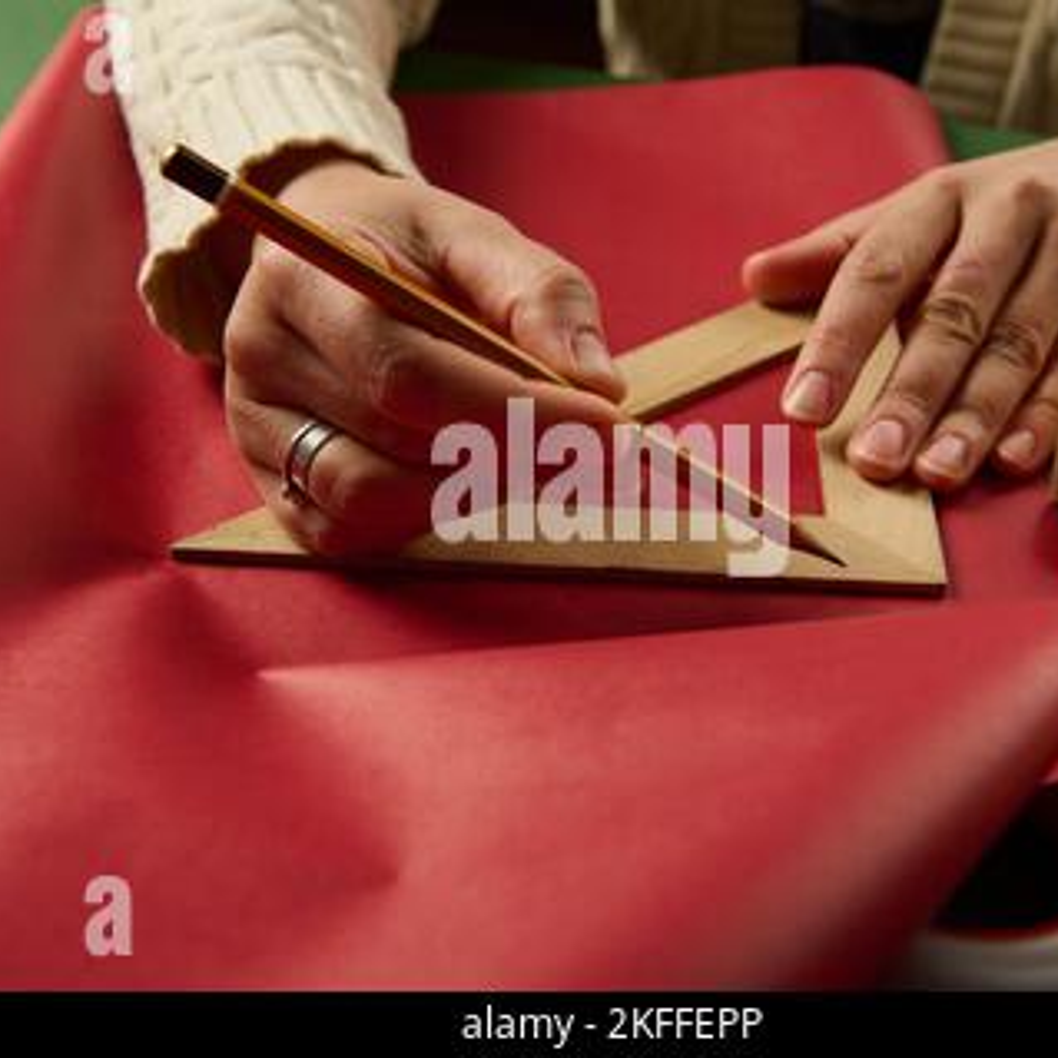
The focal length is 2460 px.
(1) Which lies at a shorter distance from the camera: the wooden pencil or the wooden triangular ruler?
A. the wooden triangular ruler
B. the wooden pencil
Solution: B. the wooden pencil
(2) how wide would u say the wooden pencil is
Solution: 0.6 cm
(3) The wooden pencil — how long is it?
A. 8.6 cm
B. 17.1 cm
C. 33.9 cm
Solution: B. 17.1 cm
